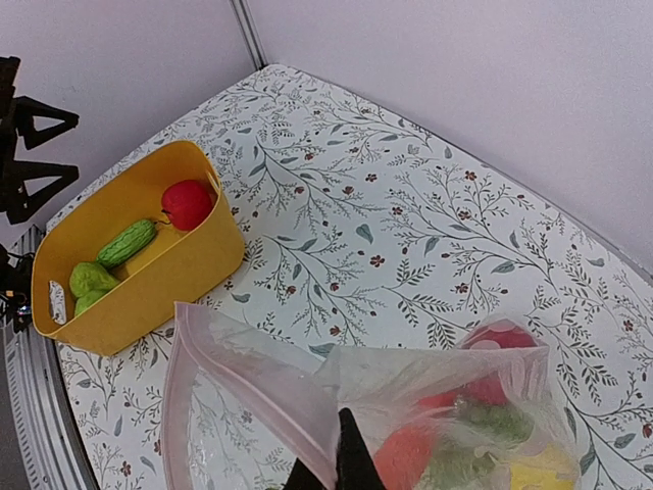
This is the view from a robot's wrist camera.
By my estimate, the surface at (297, 67) is 749 millimetres from the camera.
Of the surface at (162, 288) and the surface at (251, 214), nearest the camera position is the surface at (162, 288).
The surface at (513, 161) lies at roughly 453 millimetres from the camera.
Taking depth into account, the surface at (251, 214) and the surface at (46, 83) are 572 millimetres apart.
Comparing how far the surface at (46, 83) and the surface at (492, 457) are from the camera, the farther is the surface at (46, 83).
Seen from the camera, the surface at (365, 131) lies at a depth of 567 millimetres.
